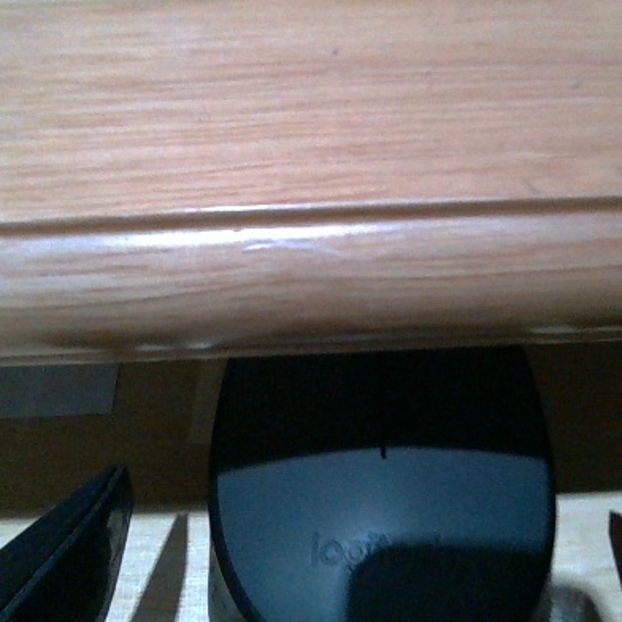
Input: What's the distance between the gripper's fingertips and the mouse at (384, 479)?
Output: 0.3 centimeters
